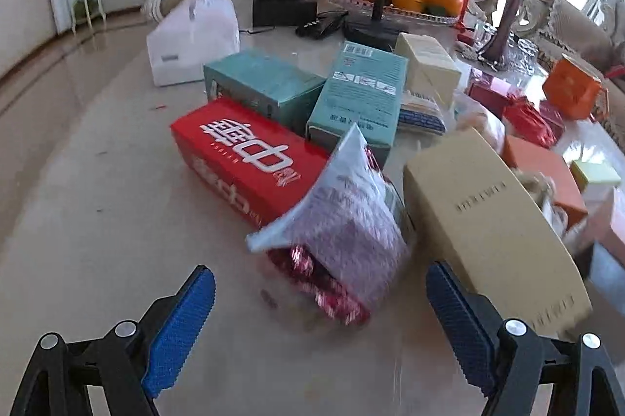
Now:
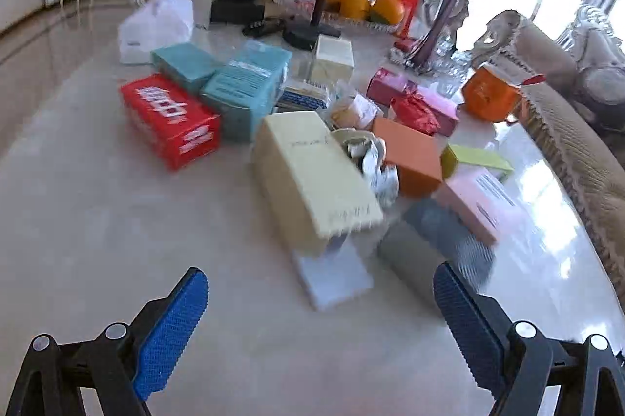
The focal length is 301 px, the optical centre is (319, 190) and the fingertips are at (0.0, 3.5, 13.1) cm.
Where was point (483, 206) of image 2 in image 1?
out of view
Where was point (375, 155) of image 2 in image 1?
[550, 201]
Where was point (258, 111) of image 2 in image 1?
[393, 147]
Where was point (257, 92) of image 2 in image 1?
[389, 120]
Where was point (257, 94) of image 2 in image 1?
[389, 122]
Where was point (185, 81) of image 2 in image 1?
[271, 105]
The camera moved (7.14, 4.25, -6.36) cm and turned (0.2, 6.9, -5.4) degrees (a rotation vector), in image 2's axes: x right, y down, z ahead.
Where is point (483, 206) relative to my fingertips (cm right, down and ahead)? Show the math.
Same point in image 1: out of view, so can't triangulate
Depth: about 19.8 cm
Right of the camera: about 12.1 cm
Down from the camera: about 1.2 cm
From the fingertips = (right, down, depth) - fingertips = (12.1, 1.2, 19.8) - (0.0, 3.5, 13.1) = (12.1, -2.3, 6.7) cm
Between the fingers? no
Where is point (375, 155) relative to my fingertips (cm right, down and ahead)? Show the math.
Same point in image 1: (550, 201)
Lens distortion: too large to triangulate
Depth: about 20.0 cm
Right of the camera = (x - centre x) * depth / focal length = (375 - 319) * 20.0 / 301 = 3.7 cm
Down from the camera = (y - centre y) * depth / focal length = (155 - 190) * 20.0 / 301 = -2.3 cm
From the fingertips = (right, down, depth) - fingertips = (3.7, -2.3, 20.0) - (0.0, 3.5, 13.1) = (3.7, -5.8, 6.9) cm
Between the fingers? no
